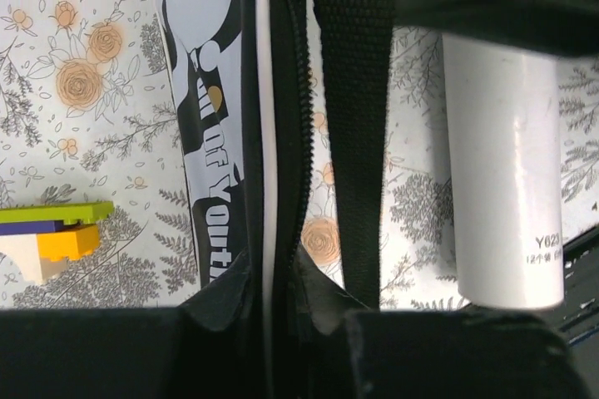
Is the closest approach of the TCP's axis to the black woven strap within 0.04 m? Yes or no?
no
How far ahead of your fingertips is the long white tube at [500, 78], counting only the way the gripper faces? Measure in meters.
0.116 m
Horizontal alignment with the long white tube at [500, 78] requires moving which way, left or right?
right
how far ahead along the gripper direction is the black woven strap
Measure in meters.
0.008 m
